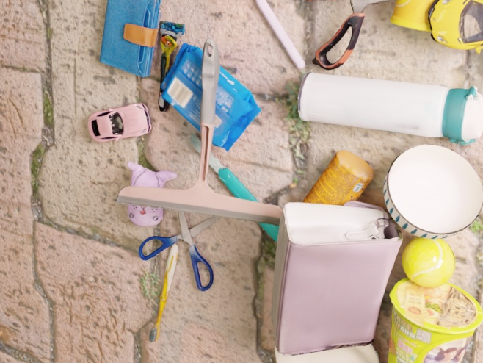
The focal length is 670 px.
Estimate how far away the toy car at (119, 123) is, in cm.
110.2
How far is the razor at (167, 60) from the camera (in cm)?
104.4
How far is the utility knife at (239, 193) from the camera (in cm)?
101.6
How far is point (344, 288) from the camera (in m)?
0.84
